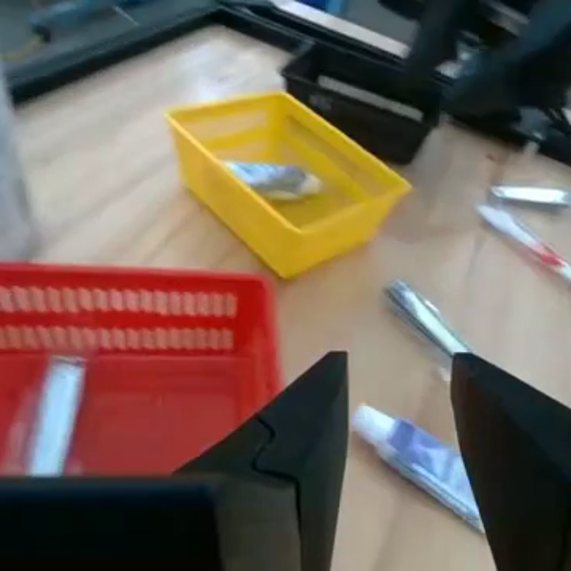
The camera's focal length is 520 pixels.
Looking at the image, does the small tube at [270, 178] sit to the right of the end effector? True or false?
false

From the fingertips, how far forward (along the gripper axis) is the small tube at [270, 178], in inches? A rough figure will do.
11

